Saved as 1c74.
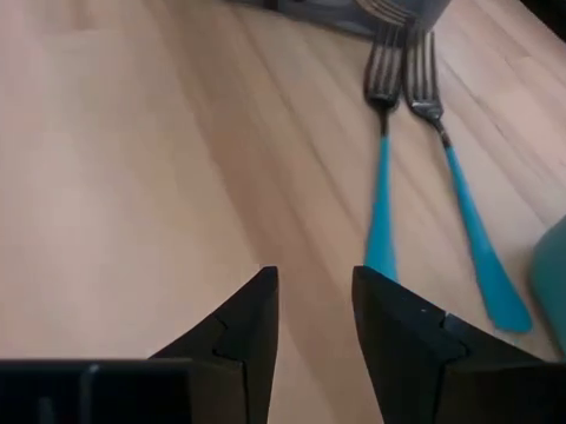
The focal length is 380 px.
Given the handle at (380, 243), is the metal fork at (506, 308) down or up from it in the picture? down
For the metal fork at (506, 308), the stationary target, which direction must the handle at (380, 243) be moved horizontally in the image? right
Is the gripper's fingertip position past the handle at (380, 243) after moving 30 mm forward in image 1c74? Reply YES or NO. NO
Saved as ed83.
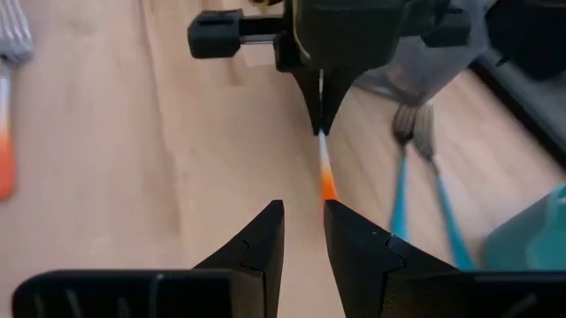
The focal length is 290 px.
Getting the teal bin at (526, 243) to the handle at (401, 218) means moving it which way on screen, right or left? left
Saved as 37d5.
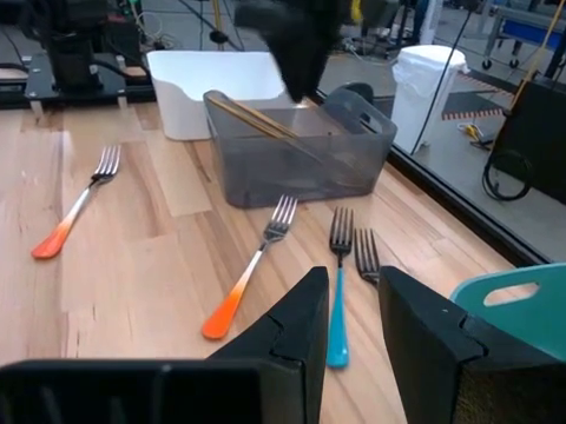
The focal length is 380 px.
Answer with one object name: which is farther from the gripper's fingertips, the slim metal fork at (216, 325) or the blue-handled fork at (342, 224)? blue-handled fork
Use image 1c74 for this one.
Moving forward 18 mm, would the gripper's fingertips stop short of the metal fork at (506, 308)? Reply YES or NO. YES
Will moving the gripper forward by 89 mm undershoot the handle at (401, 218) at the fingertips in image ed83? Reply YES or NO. YES
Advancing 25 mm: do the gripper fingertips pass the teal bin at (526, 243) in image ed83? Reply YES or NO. NO
